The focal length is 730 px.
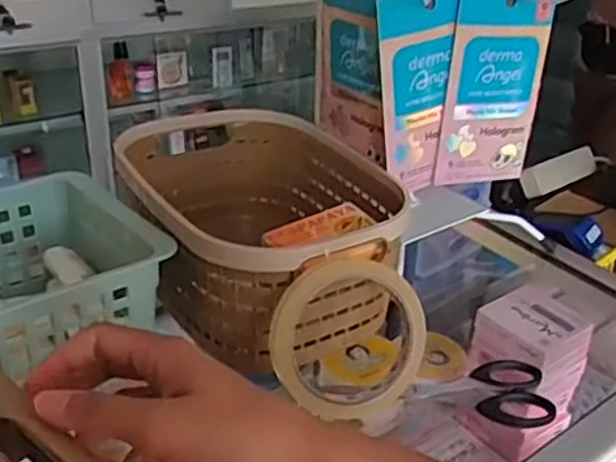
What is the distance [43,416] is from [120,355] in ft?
0.136

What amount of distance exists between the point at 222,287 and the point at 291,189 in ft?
0.656

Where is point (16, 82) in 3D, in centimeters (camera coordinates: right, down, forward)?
(-68.9, -35.1, 179.8)

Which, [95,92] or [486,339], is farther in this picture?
[95,92]

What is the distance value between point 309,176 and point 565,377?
29.0 centimetres

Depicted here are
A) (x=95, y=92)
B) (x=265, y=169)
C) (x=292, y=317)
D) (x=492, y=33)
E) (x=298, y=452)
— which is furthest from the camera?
(x=95, y=92)

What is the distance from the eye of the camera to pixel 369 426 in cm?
68.5

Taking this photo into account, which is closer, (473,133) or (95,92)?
(473,133)

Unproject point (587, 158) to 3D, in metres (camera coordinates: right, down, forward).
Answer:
(0.519, -0.135, 1.316)

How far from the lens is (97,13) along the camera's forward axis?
1.768m

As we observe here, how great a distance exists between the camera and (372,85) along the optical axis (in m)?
0.513

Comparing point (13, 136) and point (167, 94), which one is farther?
point (167, 94)

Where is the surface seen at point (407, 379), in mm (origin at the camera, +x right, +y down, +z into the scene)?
(63, 93, 452)

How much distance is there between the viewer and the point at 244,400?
0.309 meters

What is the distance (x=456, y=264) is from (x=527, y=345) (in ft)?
0.681

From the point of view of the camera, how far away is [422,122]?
51.4cm

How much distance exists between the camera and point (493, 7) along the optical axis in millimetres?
489

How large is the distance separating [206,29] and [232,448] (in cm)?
181.0

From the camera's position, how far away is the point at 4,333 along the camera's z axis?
15.70 inches

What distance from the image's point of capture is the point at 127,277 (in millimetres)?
436

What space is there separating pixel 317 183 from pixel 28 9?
4.374ft

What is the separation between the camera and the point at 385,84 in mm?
487

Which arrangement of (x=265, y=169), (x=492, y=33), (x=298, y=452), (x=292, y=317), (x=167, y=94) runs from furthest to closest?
1. (x=167, y=94)
2. (x=265, y=169)
3. (x=492, y=33)
4. (x=292, y=317)
5. (x=298, y=452)
